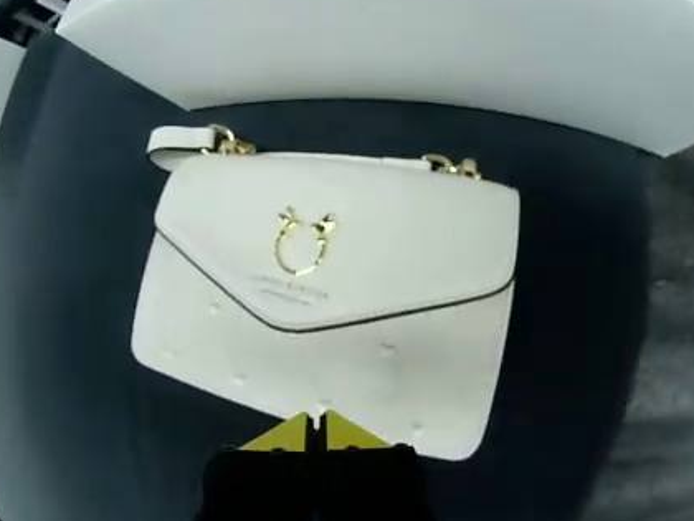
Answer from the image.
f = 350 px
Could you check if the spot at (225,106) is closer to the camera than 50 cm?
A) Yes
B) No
A
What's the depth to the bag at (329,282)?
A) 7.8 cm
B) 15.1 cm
B
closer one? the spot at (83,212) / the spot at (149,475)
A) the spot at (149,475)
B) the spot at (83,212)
A
